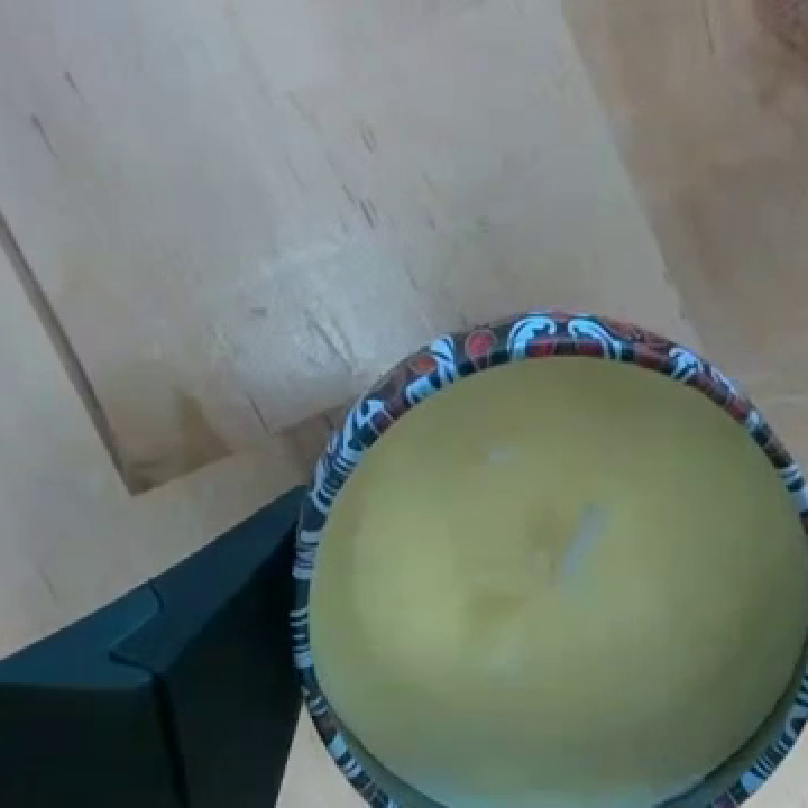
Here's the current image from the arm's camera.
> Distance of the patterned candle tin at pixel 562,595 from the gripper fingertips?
2.2 centimeters
